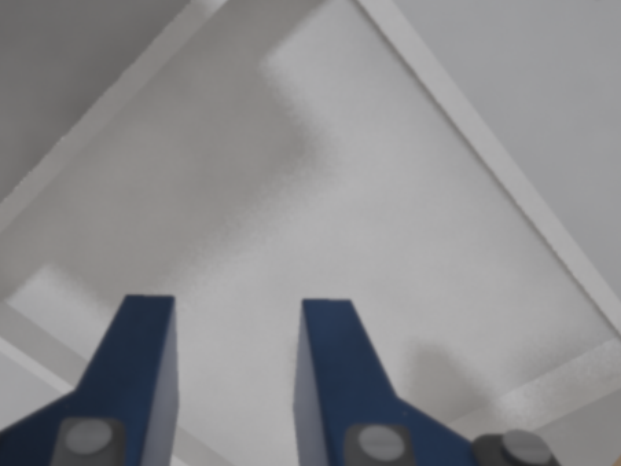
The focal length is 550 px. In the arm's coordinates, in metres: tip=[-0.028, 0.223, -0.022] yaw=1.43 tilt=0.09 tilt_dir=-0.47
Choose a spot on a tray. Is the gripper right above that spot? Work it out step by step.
Tray: pixel (289, 212)
Going straight down, the gripper lands at: (244, 237)
Gap right in the picture ~ 0.009 m
Gap up in the picture ~ 0.007 m
Picture right, in the arm's axes = (cos(yaw), sin(yaw)) = (cos(1.43), sin(1.43)) = (0.140, 0.990)
Picture up, in the arm's axes = (-sin(yaw), cos(yaw)) = (-0.990, 0.140)
Move = gap right * picture right + gap up * picture up = 0.009 * (0.140, 0.990) + 0.007 * (-0.990, 0.140) = (-0.006, 0.010) m
Target = tip + move = (-0.028, 0.223) + (-0.006, 0.010) = (-0.034, 0.233) m
Distance to move = sqrt((-0.006)**2 + 0.010**2) = 0.012 m
Lined up (within 0.02 m)? 0.012 < 0.02, so yes
